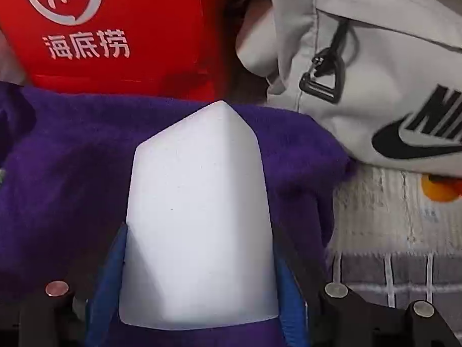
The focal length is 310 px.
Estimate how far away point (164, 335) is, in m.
0.175
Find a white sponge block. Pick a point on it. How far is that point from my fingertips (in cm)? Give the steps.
Where the fingertips would meet: at (198, 235), depth ≈ 12.9 cm
White sponge block: at (199, 249), depth ≈ 9.3 cm
Ahead = object depth - fingertip depth = 9.3 - 12.9 = -3.6 cm
Right of the fingertips ≈ 0.0 cm
Down from the fingertips ≈ -0.6 cm
Straight-line distance = √(ahead² + right² + down²) = √((-3.6)² + 0.0² + (-0.6)²) = 3.6 cm
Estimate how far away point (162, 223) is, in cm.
10.4
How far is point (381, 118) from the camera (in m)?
0.199
